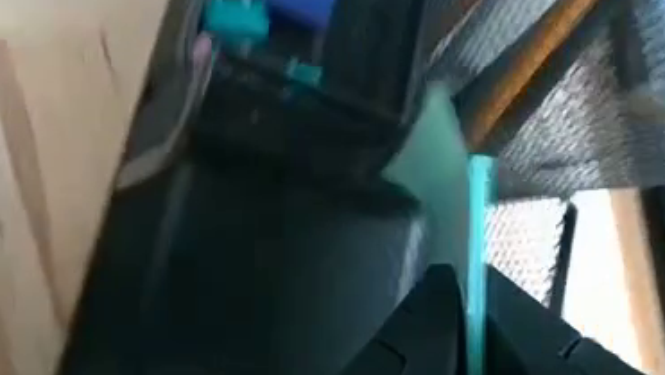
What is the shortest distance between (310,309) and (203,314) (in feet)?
0.097

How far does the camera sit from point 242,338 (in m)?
0.153

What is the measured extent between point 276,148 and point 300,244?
2.7 centimetres

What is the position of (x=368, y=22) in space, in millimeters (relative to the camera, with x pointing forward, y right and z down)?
(182, 12, -51)

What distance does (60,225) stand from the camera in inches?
5.35

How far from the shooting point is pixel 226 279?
6.00 inches

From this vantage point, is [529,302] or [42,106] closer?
[529,302]

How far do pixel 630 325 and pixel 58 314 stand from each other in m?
0.224

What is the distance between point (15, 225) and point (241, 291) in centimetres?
5.2

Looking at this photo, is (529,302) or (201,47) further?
(201,47)

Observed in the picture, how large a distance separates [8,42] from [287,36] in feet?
0.218

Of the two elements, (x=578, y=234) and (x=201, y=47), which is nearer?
(x=201, y=47)

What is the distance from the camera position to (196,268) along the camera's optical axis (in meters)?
0.149

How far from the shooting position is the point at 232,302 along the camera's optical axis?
0.153 metres

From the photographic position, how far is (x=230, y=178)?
0.155 m

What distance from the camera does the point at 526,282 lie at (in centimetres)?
21.1

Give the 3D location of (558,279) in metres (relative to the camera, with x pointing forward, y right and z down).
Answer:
(0.221, 0.090, 0.036)

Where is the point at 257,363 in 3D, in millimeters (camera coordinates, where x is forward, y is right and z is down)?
(154, -19, 46)

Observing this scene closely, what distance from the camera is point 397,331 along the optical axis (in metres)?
0.075

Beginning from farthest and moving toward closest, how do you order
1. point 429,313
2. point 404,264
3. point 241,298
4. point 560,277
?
1. point 560,277
2. point 404,264
3. point 241,298
4. point 429,313

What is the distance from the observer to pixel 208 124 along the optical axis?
153mm

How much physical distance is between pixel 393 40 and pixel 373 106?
0.025m

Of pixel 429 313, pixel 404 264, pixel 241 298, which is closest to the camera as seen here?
pixel 429 313
